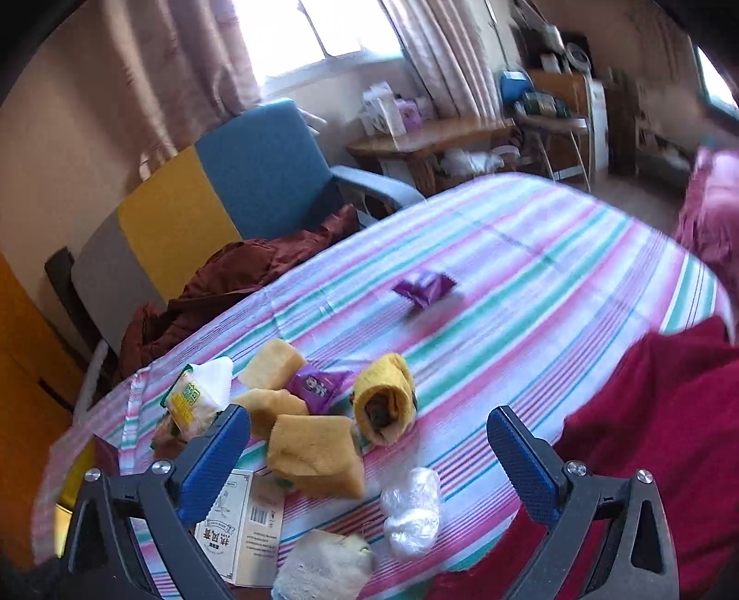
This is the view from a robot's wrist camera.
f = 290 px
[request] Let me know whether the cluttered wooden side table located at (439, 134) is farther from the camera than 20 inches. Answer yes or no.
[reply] yes
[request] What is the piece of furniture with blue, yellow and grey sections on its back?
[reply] A padded chair or bench
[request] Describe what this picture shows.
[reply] A two-jawed gripper with blue pads reaches over a striped tablecloth scattered with yellow spongy pieces, purple wrapped packets and a printed box, in a room with a curtained window.
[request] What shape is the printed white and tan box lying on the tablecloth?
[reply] Flat and rectangular
